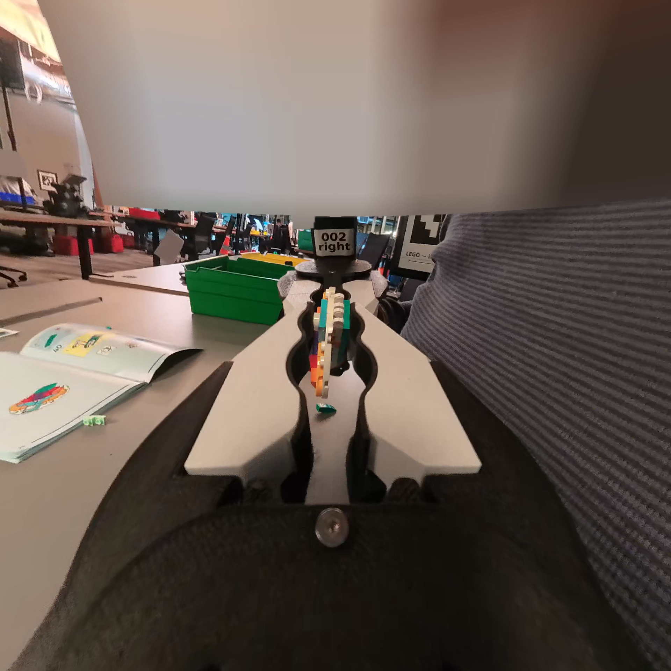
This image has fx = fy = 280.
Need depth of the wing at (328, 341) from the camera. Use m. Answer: The camera is 0.133m from the wing at (328, 341).
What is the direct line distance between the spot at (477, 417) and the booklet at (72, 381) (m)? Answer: Roughly 0.388m in a straight line.
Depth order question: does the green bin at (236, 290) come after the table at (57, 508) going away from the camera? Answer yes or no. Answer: yes
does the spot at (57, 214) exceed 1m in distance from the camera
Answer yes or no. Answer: yes
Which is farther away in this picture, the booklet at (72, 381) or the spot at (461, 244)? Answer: That's the booklet at (72, 381).
